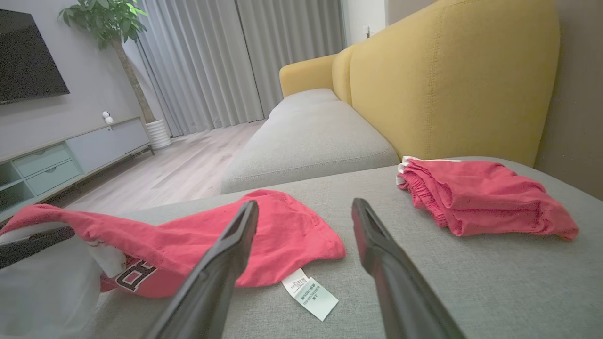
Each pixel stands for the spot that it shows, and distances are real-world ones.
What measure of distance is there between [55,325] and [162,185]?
73.36 inches

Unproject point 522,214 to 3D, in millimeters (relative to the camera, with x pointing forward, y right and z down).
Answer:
(239, 234, 28)

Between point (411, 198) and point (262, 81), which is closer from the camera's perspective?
point (411, 198)

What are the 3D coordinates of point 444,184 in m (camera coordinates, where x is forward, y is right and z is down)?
(0.260, 0.161, -0.005)

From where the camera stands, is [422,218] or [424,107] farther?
[424,107]

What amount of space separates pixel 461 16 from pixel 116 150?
9.889ft

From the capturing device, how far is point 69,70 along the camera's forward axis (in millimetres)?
2331

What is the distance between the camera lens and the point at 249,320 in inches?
8.64

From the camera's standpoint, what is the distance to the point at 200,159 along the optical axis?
2281mm

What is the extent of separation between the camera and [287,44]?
337.4 cm

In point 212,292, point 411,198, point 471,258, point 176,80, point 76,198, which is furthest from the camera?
point 176,80

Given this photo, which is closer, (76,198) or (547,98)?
(547,98)

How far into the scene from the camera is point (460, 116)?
20.89 inches

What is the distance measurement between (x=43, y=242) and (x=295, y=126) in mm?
890

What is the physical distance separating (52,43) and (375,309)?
3.59m

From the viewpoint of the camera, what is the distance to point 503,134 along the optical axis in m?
0.54

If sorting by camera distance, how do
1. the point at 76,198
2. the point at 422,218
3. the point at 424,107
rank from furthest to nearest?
1. the point at 76,198
2. the point at 424,107
3. the point at 422,218

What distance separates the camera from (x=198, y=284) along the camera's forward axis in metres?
0.07

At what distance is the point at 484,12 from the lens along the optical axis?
44.6 centimetres

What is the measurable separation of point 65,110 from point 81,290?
3132 mm

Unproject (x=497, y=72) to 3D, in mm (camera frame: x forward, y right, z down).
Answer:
(481, 419, -249)

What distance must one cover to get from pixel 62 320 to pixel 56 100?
3122 mm

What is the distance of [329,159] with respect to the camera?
2.211ft
